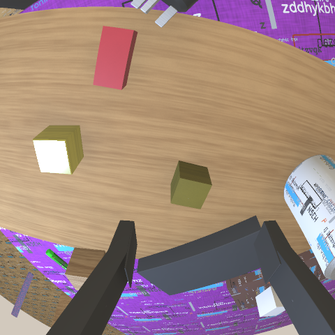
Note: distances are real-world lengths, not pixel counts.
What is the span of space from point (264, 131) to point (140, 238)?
18.8 centimetres

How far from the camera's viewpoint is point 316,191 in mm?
158

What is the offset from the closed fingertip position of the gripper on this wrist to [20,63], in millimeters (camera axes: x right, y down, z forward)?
(-146, -125, 47)

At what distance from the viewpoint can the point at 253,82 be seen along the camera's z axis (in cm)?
15.6

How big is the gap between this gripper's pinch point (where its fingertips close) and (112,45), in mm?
130

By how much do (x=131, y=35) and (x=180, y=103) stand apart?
0.219 feet

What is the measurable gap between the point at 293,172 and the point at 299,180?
0.01 metres

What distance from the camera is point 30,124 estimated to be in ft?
0.57

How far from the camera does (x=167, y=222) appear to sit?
0.783 feet

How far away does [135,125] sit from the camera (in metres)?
0.18

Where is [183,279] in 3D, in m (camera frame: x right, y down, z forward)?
(0.023, 0.154, 0.267)

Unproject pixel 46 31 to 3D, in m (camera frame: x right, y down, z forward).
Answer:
(-0.099, -0.112, 0.131)

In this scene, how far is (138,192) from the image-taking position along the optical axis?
8.50 inches

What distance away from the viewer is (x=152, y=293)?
0.34 m

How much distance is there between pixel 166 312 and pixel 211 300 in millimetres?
111

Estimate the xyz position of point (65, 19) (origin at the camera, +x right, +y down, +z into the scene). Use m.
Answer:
(-0.080, -0.118, 0.128)

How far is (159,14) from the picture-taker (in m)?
0.13

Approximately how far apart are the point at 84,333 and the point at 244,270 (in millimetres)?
262

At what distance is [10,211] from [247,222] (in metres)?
0.31

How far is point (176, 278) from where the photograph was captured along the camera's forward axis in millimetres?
265
